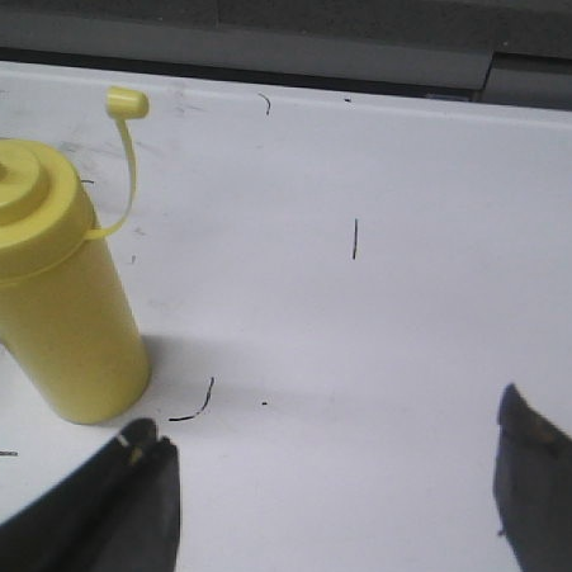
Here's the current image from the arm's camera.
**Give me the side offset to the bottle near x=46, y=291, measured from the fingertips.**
114mm to the left

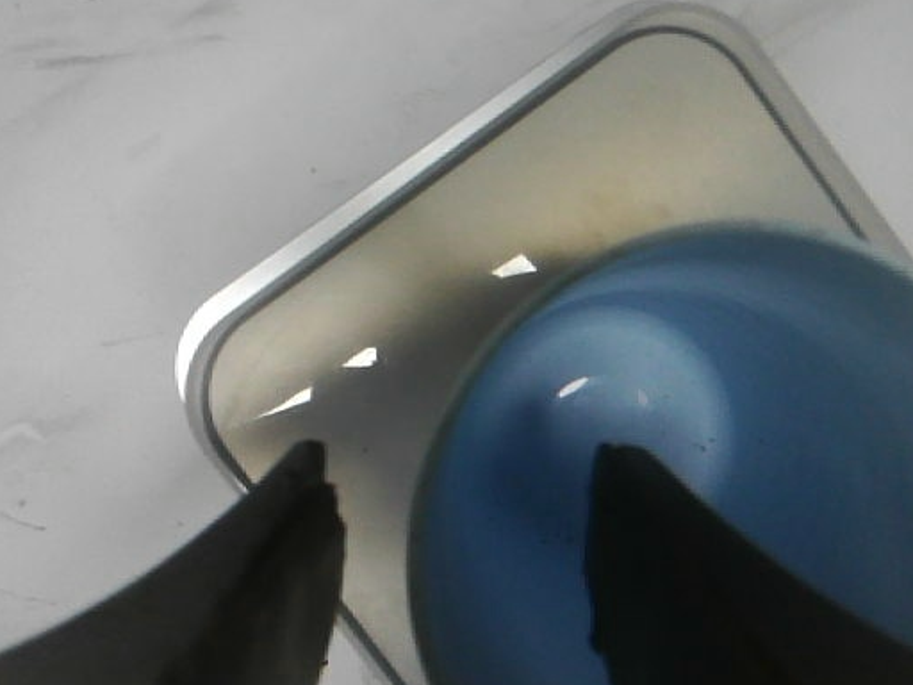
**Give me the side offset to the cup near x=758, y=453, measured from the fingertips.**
50mm to the right

